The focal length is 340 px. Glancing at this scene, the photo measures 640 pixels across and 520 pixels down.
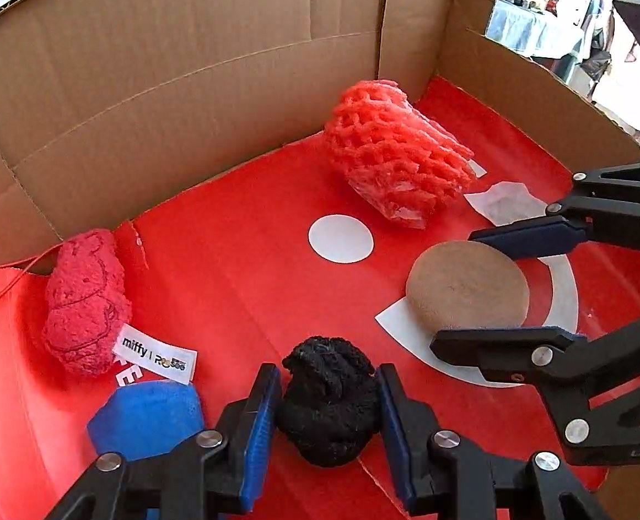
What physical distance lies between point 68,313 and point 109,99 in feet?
0.301

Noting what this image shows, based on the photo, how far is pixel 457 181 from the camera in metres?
0.149

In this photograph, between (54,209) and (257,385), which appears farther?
(54,209)

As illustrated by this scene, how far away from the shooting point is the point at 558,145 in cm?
17.5

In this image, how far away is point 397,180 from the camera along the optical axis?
0.499 ft

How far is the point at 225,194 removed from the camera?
0.179 m

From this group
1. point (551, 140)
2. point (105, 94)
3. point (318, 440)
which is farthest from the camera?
point (551, 140)

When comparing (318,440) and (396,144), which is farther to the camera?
(396,144)

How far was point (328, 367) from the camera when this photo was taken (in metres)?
0.097

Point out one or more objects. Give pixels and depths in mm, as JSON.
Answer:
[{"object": "cardboard box", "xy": [163, 74], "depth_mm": 125}, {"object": "red plush", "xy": [86, 305], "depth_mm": 113}]

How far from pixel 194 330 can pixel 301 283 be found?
5.1cm

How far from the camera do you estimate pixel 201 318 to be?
0.137 metres

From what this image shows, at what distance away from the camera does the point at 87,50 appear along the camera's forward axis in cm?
9.3

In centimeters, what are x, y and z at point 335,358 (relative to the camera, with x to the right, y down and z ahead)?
(0.5, 3.0, 9.9)

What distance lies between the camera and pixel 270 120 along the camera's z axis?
183mm

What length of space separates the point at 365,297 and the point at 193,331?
75 millimetres

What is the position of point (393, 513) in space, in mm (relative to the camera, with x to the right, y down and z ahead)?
(26, 90, 95)

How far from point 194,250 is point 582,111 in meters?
0.237
